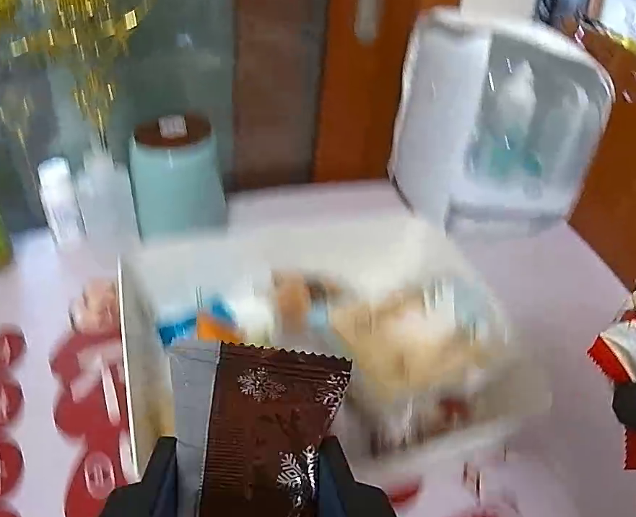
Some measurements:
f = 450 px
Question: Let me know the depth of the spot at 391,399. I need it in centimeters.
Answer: ~29.6 cm

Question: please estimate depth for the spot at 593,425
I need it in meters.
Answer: ~0.395 m

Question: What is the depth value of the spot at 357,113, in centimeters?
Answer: ~61.9 cm

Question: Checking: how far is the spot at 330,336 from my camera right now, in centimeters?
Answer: ~34.4 cm

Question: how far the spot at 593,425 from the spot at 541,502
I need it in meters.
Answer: ~0.127 m

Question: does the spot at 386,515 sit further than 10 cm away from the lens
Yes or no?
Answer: no

